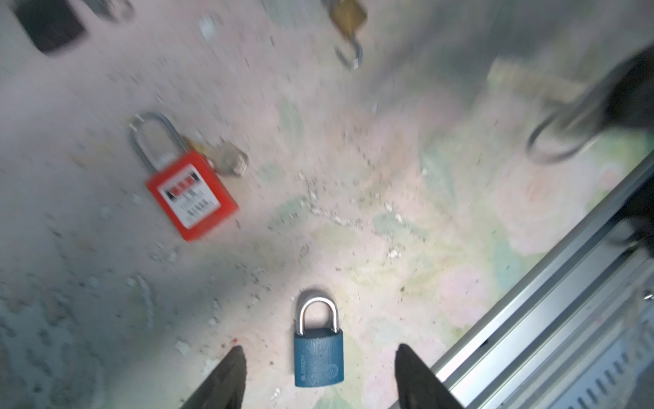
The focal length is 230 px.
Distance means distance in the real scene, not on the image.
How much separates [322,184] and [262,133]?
0.059 metres

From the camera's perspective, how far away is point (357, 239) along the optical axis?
184mm

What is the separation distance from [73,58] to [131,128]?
6.0cm

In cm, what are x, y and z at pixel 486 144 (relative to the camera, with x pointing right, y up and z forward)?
(14.1, 6.2, 19.1)

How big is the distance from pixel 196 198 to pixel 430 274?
186 millimetres

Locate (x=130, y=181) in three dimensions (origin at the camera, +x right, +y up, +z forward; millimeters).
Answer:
(-139, 29, 169)

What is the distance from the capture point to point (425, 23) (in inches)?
7.29

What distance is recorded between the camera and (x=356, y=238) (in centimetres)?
18.4

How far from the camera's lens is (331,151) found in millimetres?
181

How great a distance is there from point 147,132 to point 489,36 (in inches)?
11.07

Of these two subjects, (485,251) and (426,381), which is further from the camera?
(485,251)

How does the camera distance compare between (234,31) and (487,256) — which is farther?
(487,256)

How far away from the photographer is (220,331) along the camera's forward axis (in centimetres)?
17.7

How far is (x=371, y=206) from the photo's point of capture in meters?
0.184

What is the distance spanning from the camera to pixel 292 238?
7.07 inches

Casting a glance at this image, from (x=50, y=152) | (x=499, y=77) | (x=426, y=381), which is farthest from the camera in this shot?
(x=499, y=77)

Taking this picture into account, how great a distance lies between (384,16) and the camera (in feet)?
0.598

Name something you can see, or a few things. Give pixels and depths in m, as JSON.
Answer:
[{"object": "flowered table", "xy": [407, 212], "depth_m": 0.187}, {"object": "blue padlock", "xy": [318, 357], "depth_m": 0.169}]
